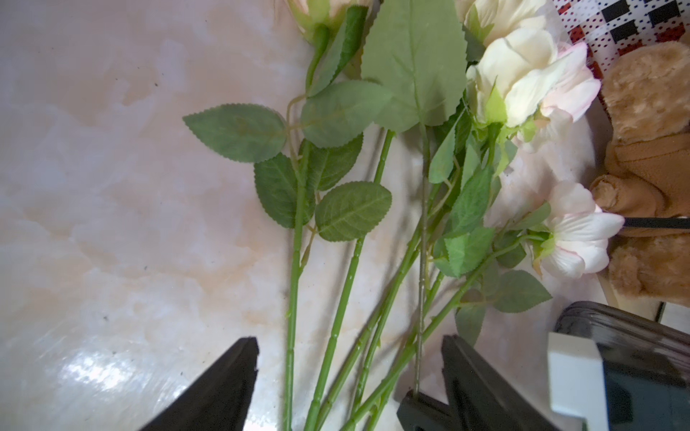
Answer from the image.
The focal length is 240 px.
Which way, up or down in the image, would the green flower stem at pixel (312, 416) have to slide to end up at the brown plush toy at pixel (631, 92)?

up

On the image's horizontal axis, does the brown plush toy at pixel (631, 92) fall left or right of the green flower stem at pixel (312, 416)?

right

